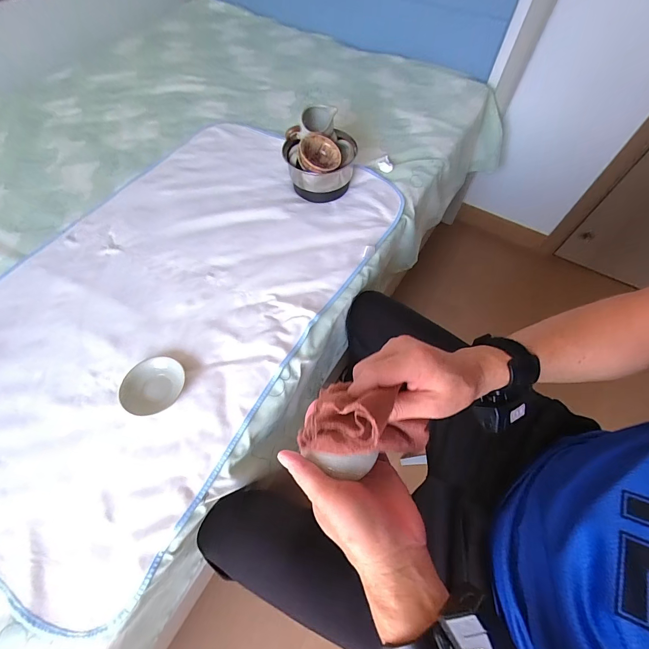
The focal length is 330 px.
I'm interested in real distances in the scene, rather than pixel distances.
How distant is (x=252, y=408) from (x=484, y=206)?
1.332 meters

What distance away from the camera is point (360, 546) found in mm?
254

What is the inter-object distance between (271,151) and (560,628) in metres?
0.974

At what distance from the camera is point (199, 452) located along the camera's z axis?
1.597 feet

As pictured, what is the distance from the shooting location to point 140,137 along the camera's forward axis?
2.864 feet

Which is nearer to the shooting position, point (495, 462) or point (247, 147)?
point (495, 462)

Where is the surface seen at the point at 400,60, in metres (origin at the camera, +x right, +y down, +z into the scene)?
(0.260, -0.899, 1.123)

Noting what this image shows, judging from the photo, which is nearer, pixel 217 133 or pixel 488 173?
pixel 217 133

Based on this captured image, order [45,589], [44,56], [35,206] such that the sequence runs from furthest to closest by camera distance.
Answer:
[44,56]
[35,206]
[45,589]

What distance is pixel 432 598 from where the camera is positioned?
249mm

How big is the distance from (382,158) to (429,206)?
195 millimetres

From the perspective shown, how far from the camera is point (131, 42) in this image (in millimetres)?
1115

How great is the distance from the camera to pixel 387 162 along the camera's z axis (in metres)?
0.813

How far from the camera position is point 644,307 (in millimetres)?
339

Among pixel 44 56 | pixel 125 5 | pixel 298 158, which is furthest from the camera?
pixel 44 56

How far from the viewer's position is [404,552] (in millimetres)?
260

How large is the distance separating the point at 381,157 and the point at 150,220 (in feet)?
1.836

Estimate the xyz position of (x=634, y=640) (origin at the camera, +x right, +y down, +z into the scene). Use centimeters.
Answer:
(21.5, 21.9, 22.9)

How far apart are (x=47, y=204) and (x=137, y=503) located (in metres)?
0.697

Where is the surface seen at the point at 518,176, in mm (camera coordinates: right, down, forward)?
(772, -591, 1313)

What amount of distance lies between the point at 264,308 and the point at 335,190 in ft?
1.103

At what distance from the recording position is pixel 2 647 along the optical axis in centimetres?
38.7
